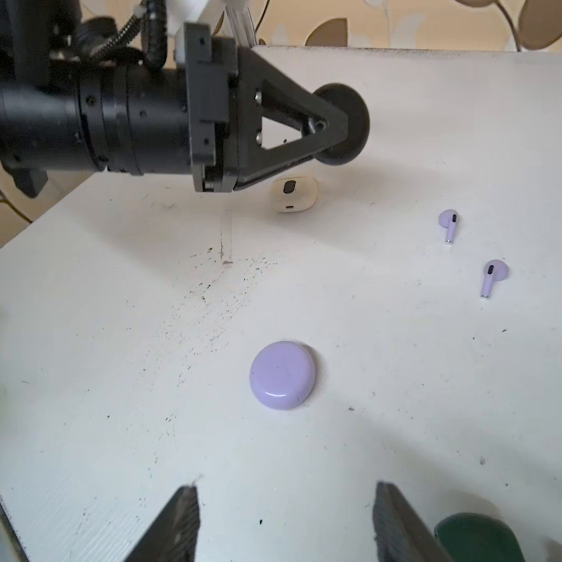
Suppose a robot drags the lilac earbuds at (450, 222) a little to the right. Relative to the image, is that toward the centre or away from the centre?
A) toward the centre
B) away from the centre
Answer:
B) away from the centre
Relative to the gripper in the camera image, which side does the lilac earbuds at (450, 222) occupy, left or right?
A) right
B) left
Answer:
A) right
